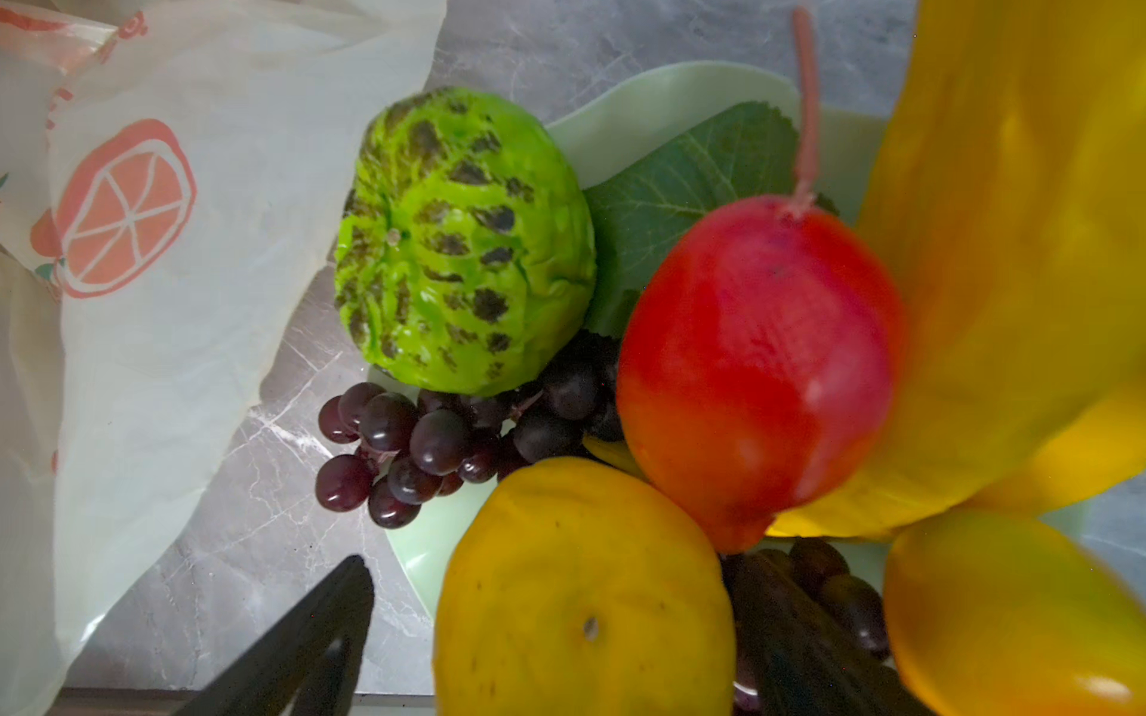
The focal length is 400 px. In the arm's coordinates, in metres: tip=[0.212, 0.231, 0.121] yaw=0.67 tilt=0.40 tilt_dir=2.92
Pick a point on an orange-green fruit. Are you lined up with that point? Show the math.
Orange-green fruit: at (582, 622)
Spot straight below the gripper: (554, 576)
Offset right in the picture ≈ 0.010 m
Offset up in the picture ≈ 0.006 m, ignoring height (the point only appears below the landing spot because of the viewpoint)
Picture right, in the arm's axes = (cos(yaw), sin(yaw)) = (cos(0.67), sin(0.67)) = (0.784, 0.621)
Picture up, in the arm's axes = (-sin(yaw), cos(yaw)) = (-0.621, 0.784)
Move = offset right · picture right + offset up · picture up = 0.010 · (0.784, 0.621) + 0.006 · (-0.621, 0.784) = (0.004, 0.011) m
New position = tip + move = (0.212, 0.231) + (0.004, 0.011) = (0.216, 0.242) m
Length of the move = √(0.004² + 0.011²) = 0.012 m
Lined up (within 0.02 m)? 0.012 < 0.02, so yes
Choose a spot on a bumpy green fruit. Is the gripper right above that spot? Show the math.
Bumpy green fruit: at (467, 255)
Spot straight below the gripper: (554, 576)
Offset right in the picture ≈ -0.017 m
Offset up in the picture ≈ 0.068 m
Picture right, in the arm's axes = (cos(yaw), sin(yaw)) = (cos(0.67), sin(0.67)) = (0.784, 0.621)
Picture up, in the arm's axes = (-sin(yaw), cos(yaw)) = (-0.621, 0.784)
Move = offset right · picture right + offset up · picture up = -0.017 · (0.784, 0.621) + 0.068 · (-0.621, 0.784) = (-0.056, 0.043) m
New position = tip + move = (0.212, 0.231) + (-0.056, 0.043) = (0.156, 0.274) m
Length of the move = √((-0.056)² + 0.043²) = 0.071 m
Lined up (within 0.02 m)? 0.071 ≥ 0.02, so no
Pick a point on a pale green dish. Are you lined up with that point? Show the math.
Pale green dish: at (642, 113)
Spot straight below the gripper: (554, 576)
Offset right in the picture ≈ 0.014 m
Offset up in the picture ≈ 0.110 m
Picture right, in the arm's axes = (cos(yaw), sin(yaw)) = (cos(0.67), sin(0.67)) = (0.784, 0.621)
Picture up, in the arm's axes = (-sin(yaw), cos(yaw)) = (-0.621, 0.784)
Move = offset right · picture right + offset up · picture up = 0.014 · (0.784, 0.621) + 0.110 · (-0.621, 0.784) = (-0.057, 0.095) m
New position = tip + move = (0.212, 0.231) + (-0.057, 0.095) = (0.155, 0.326) m
Length of the move = √((-0.057)² + 0.095²) = 0.111 m
Lined up (within 0.02 m)? 0.111 ≥ 0.02, so no
